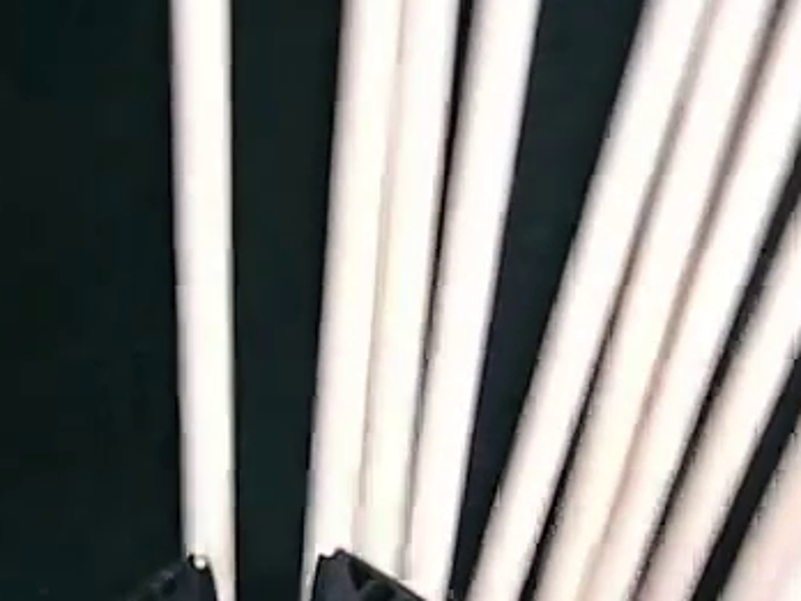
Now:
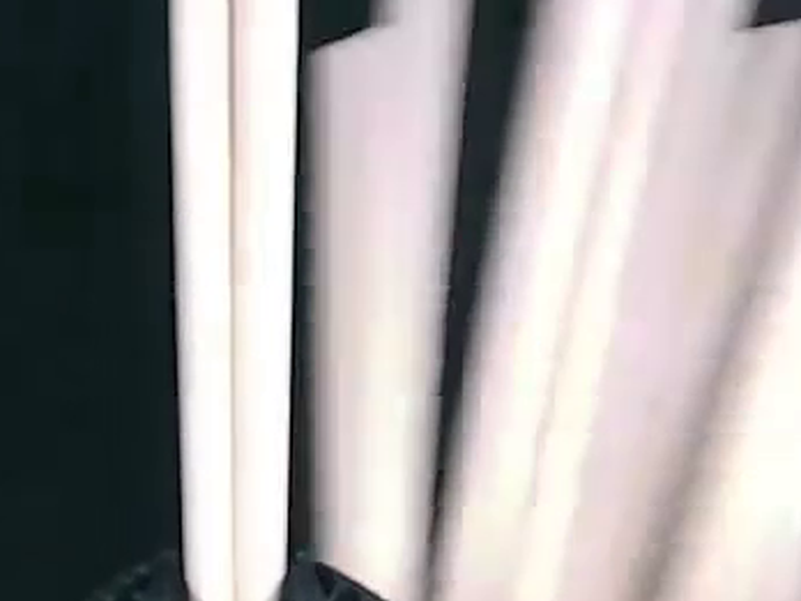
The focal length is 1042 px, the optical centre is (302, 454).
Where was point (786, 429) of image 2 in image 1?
out of view
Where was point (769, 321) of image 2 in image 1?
out of view
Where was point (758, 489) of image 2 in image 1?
out of view
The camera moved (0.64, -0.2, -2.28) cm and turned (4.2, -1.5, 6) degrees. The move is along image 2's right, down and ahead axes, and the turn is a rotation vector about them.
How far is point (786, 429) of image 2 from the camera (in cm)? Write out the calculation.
In image 1: out of view, so can't triangulate
Depth ≈ 15.5 cm
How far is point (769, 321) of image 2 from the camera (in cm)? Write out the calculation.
In image 1: out of view, so can't triangulate
Depth ≈ 15.0 cm
